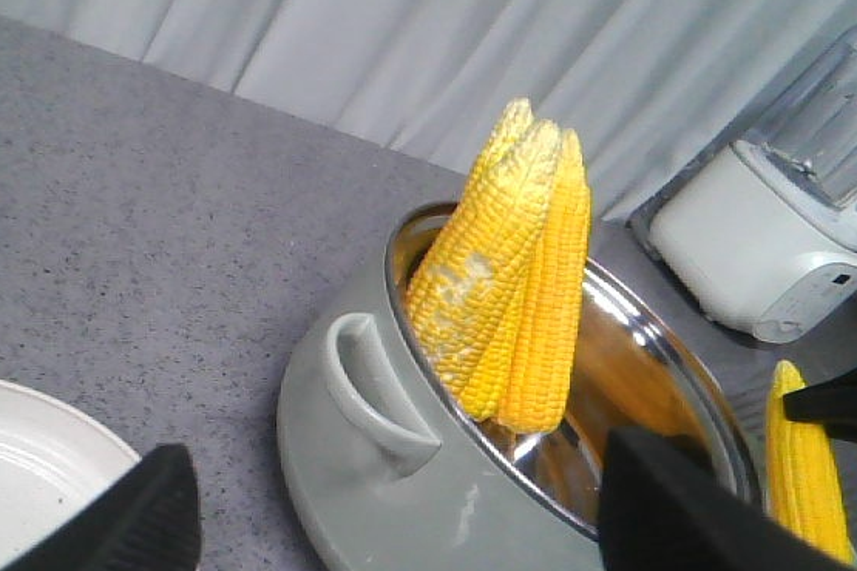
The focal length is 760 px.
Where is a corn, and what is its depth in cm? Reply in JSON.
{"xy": [533, 400], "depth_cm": 43.6}
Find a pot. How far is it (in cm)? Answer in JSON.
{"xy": [454, 527], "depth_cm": 32.0}
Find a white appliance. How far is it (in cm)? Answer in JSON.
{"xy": [777, 230], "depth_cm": 87.2}
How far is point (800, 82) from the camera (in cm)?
90.9
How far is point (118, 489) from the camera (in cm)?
9.7
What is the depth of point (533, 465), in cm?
47.5
